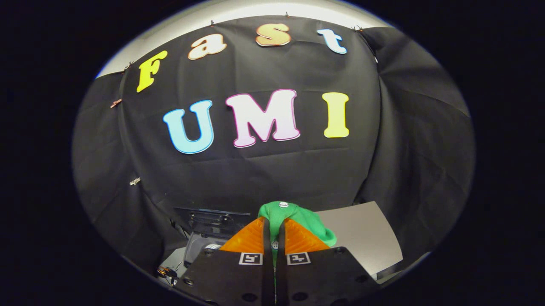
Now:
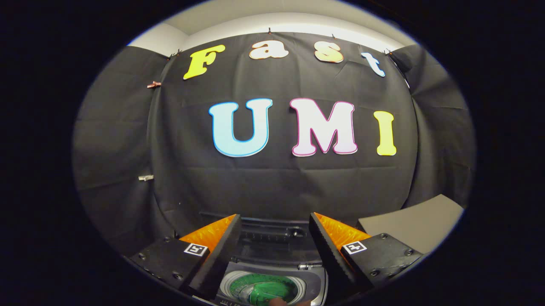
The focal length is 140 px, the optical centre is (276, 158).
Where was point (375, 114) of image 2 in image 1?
[325, 96]
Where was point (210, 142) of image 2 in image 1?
[171, 145]
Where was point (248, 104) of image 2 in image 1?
[191, 108]
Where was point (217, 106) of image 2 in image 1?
[168, 114]
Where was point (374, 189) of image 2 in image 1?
[322, 170]
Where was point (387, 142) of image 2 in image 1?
[337, 124]
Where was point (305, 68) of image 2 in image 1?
[243, 59]
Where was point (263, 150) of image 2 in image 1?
[211, 145]
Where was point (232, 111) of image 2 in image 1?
[180, 117]
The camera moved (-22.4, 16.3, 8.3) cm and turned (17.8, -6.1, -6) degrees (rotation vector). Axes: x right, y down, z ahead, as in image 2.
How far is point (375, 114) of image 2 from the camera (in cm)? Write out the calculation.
Match in image 1: (325, 96)
Lens distortion: too large to triangulate
Depth by eye ≈ 63.6 cm
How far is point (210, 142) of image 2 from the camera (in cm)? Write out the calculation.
Match in image 1: (171, 145)
Lens distortion: too large to triangulate
Depth by eye ≈ 67.1 cm
